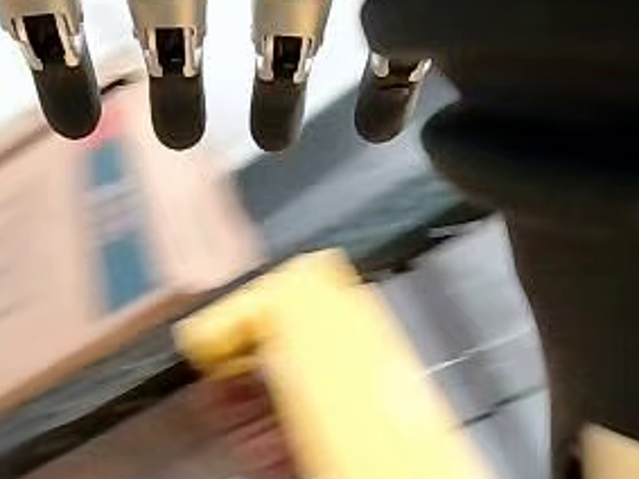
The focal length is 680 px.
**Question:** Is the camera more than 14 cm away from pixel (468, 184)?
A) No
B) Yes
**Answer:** A) No

